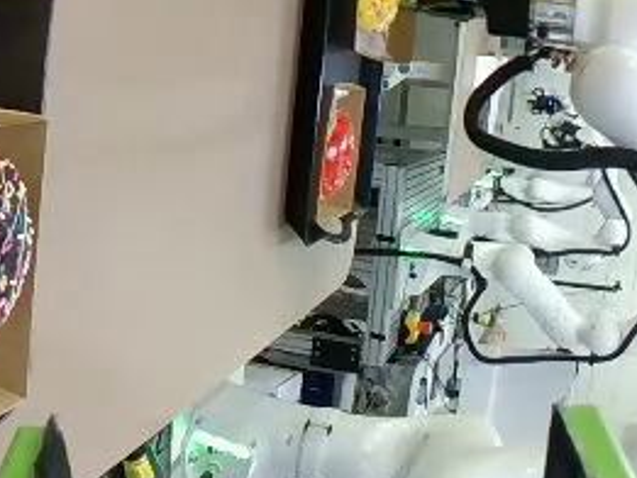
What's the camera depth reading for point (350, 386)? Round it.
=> 121in
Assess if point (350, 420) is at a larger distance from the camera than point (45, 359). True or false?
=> True
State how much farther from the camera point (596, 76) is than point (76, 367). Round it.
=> 16in
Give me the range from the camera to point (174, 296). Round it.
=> 26in
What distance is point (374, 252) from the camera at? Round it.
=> 109in
